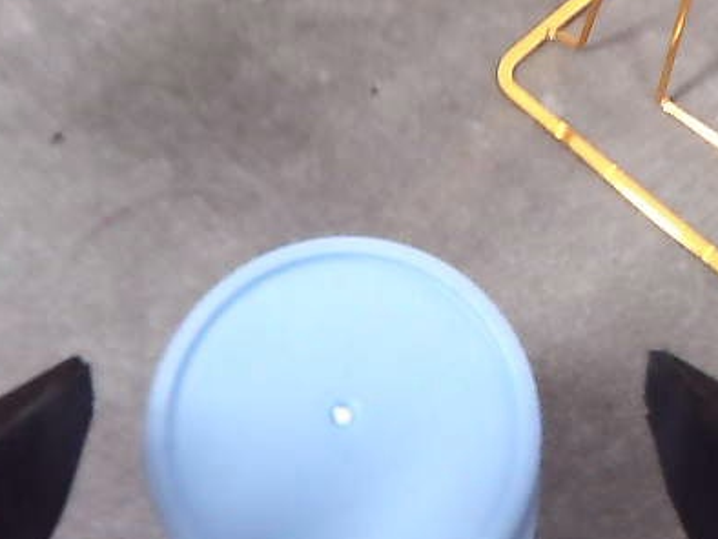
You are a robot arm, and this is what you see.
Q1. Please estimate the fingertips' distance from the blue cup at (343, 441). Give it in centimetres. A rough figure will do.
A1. The Euclidean distance from the gripper fingertips to the blue cup at (343, 441) is 1 cm.

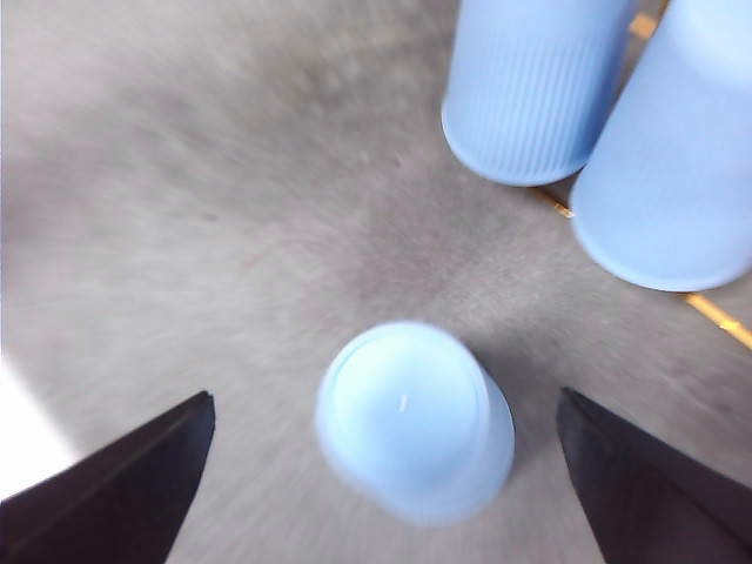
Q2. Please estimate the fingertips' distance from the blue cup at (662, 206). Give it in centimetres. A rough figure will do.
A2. The Euclidean distance from the gripper fingertips to the blue cup at (662, 206) is 13 cm.

